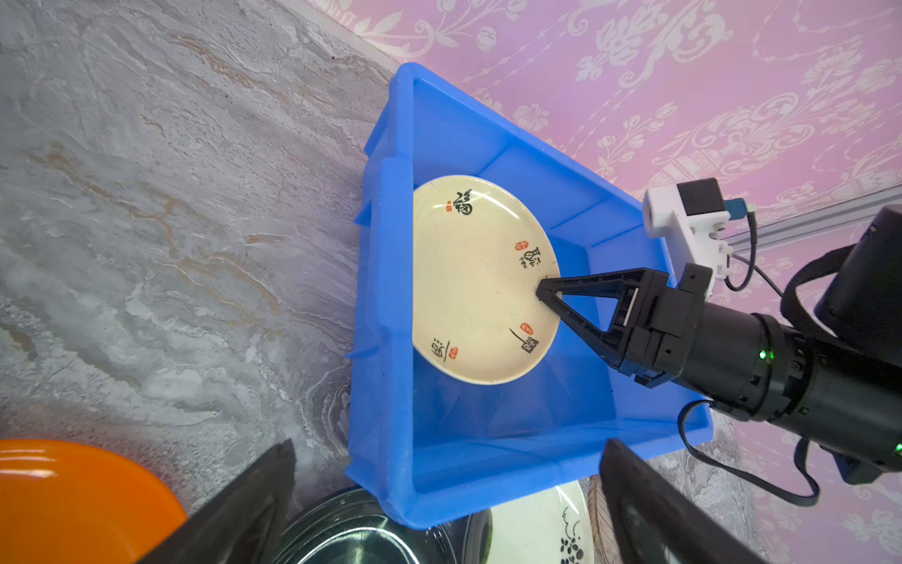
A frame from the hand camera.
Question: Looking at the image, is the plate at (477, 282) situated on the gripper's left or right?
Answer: Should be right.

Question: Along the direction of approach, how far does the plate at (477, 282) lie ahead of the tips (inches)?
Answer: Still 6.5 inches.

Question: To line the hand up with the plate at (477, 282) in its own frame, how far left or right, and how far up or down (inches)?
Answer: Move 1.0 inches right and 1.2 inches down.

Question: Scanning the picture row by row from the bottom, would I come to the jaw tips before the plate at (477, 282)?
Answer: Yes.

